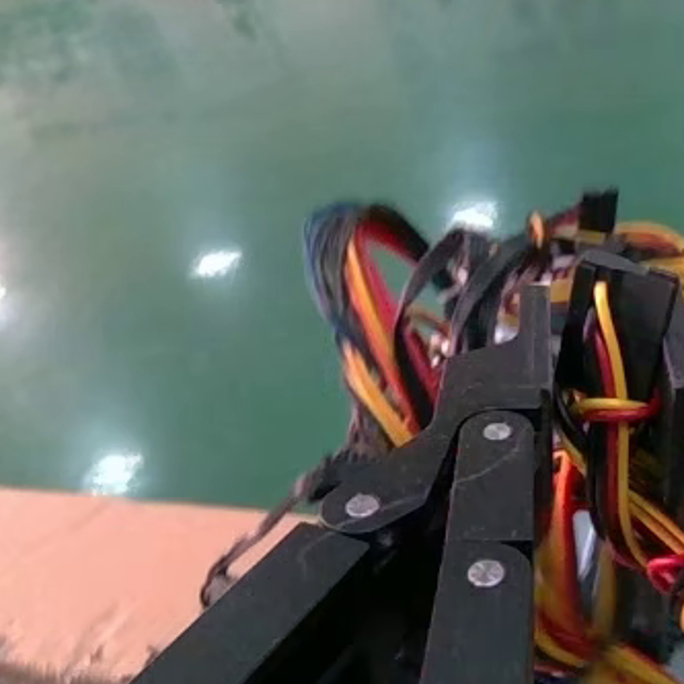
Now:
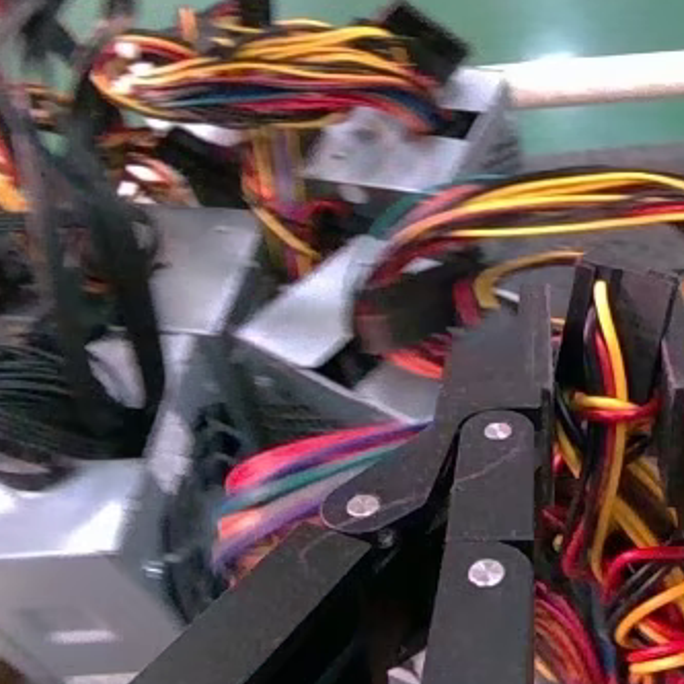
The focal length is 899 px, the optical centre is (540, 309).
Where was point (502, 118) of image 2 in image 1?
out of view
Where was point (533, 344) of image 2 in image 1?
on the gripper
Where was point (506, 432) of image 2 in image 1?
on the gripper
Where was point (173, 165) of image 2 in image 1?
hidden
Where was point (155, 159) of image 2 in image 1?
hidden
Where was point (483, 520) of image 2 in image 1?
on the gripper
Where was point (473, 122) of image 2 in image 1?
out of view
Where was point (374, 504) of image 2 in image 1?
on the gripper
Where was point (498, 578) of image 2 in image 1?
on the gripper
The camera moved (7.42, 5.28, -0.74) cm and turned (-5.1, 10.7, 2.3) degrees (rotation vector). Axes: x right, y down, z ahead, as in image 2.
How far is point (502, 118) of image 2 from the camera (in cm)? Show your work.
Same point in image 1: out of view, so can't triangulate
Estimated depth ≈ 39.9 cm
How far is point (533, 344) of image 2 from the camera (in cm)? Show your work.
Same point in image 1: it moves with the camera, so can't triangulate
Estimated depth ≈ 13.9 cm
